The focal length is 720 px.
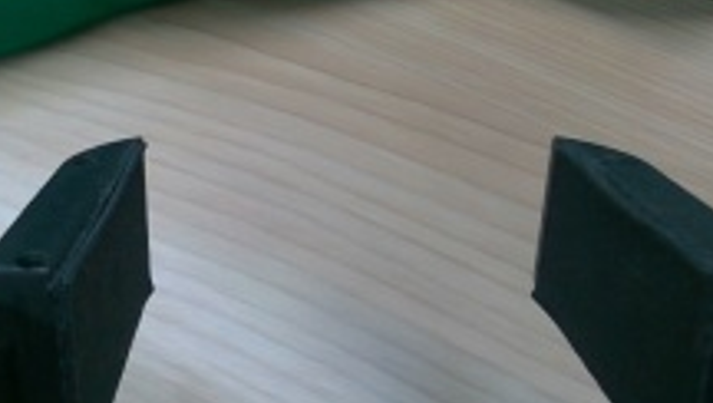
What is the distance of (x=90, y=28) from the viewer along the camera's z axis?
181 millimetres

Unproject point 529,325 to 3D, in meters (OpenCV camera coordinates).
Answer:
(0.034, 0.024, 0.149)

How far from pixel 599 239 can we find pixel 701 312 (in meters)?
0.017

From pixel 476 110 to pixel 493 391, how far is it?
0.066 metres

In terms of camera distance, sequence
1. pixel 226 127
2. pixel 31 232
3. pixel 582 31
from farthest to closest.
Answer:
pixel 582 31 > pixel 226 127 > pixel 31 232

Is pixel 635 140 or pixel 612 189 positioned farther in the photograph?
pixel 635 140

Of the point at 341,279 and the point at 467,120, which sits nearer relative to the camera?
the point at 341,279

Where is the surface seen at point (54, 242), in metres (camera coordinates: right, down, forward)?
(-0.031, 0.004, 0.071)

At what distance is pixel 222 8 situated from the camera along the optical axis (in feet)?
0.607

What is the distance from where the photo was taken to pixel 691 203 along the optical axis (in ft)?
0.279

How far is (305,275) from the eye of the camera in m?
0.151

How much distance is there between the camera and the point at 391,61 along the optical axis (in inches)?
7.08

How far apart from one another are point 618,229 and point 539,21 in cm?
11.8

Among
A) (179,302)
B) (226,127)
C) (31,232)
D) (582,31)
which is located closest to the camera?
(31,232)

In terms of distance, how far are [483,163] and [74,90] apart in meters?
0.099

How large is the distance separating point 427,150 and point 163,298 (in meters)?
0.068

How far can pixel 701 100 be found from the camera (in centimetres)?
18.1

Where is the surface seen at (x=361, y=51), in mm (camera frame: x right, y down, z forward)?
(1, -38, 181)

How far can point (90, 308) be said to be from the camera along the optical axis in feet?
0.241

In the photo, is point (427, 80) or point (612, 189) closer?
point (612, 189)

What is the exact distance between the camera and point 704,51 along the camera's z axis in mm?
190

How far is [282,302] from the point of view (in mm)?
147
